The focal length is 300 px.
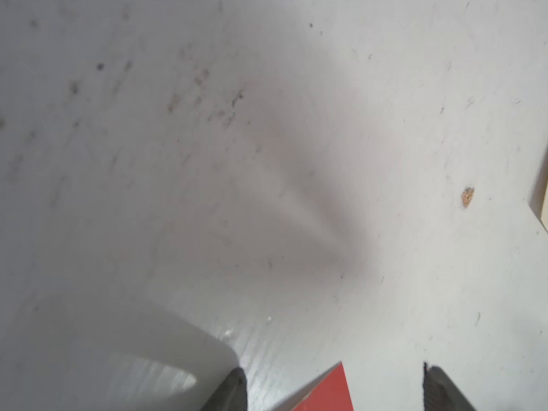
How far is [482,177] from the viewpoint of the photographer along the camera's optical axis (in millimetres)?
149

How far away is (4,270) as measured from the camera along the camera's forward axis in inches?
2.68

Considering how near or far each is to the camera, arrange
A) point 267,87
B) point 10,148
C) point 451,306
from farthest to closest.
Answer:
point 451,306, point 267,87, point 10,148

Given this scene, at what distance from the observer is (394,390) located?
0.14 metres

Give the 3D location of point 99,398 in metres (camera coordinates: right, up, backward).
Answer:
(-0.043, -0.045, -0.083)

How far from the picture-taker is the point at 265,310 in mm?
102

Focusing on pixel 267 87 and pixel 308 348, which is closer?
pixel 267 87

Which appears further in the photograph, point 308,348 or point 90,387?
point 308,348

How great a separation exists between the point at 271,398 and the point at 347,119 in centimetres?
9.5

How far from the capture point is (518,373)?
0.22 meters

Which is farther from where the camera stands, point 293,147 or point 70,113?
point 293,147

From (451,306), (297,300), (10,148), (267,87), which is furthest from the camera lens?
(451,306)

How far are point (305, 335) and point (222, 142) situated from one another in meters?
0.07

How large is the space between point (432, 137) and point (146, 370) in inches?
5.08

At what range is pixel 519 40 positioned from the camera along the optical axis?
14.4cm

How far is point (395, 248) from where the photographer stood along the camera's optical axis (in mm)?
126

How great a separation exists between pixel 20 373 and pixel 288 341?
0.07m

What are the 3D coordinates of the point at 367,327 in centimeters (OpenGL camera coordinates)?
(4.0, -4.8, -12.7)

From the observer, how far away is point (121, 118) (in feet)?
0.24

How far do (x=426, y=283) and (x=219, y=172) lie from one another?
0.374 ft

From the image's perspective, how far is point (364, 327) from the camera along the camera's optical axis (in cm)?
12.6

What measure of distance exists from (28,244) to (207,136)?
0.04 meters

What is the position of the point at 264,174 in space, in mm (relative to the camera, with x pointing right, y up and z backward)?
(-2, 9, -92)
